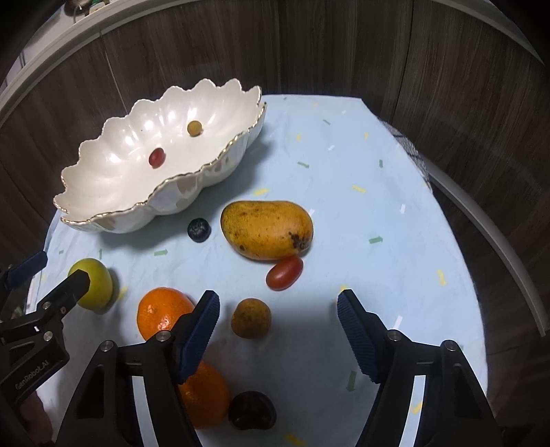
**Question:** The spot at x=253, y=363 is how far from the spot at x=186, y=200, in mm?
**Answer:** 132 millimeters.

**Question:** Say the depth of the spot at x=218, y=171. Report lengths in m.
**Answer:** 0.162 meters.

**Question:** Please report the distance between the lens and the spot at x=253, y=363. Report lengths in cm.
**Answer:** 12.3 centimeters.

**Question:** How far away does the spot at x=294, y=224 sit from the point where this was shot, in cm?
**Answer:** 14.2 centimeters.

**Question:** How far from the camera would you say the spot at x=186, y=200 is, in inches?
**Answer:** 6.2 inches.

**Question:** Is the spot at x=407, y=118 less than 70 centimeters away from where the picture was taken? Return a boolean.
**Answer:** True

